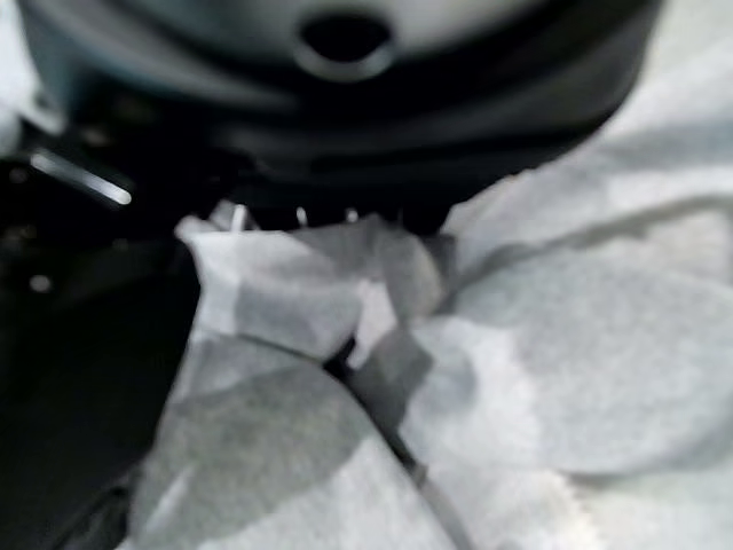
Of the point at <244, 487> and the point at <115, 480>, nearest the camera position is the point at <115, 480>.
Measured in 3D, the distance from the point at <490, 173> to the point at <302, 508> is 9 cm.
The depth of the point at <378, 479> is 9 cm.
